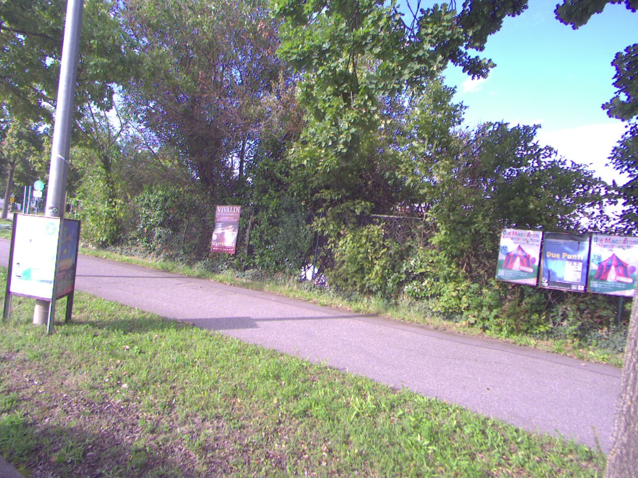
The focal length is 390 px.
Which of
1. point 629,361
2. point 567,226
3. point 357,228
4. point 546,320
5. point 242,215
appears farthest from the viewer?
point 242,215

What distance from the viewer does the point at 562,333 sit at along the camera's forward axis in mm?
6235

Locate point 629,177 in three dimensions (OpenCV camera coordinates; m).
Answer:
(5.76, -1.09, 7.56)

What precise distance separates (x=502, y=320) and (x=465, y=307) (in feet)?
2.07

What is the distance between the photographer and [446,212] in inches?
280

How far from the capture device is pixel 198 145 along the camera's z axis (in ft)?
36.1

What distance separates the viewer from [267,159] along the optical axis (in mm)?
9399

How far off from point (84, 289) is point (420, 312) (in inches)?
238

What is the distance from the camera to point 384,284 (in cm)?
772

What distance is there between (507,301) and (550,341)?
946 mm

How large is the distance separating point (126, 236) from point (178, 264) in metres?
2.82

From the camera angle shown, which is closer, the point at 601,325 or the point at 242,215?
the point at 601,325

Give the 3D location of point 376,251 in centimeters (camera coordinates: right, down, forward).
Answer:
(114, 24, 791)

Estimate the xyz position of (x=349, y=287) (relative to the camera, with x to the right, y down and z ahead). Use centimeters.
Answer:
(62, 95, 807)

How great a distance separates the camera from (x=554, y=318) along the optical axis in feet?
21.3

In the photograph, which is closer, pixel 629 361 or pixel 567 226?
pixel 629 361

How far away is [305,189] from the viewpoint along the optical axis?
9.26m

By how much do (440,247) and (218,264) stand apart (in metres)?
5.38

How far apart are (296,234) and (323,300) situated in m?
1.70

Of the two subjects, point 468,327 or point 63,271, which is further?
point 468,327

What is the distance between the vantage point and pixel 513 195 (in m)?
7.07

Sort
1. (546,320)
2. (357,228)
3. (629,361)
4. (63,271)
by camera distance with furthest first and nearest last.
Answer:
1. (357,228)
2. (546,320)
3. (629,361)
4. (63,271)

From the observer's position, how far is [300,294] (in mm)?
8361
